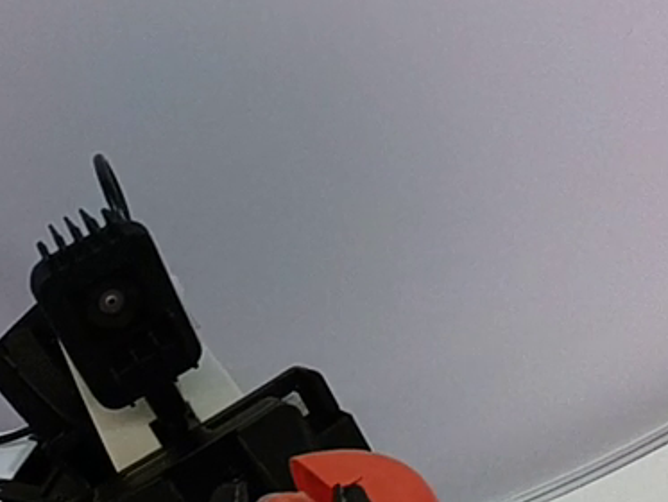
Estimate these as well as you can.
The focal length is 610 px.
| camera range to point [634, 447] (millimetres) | 651 |
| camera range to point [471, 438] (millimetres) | 614 |
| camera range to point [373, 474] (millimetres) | 122 |
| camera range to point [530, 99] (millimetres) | 513 |
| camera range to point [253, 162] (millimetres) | 490 |
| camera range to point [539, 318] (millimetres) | 583 |
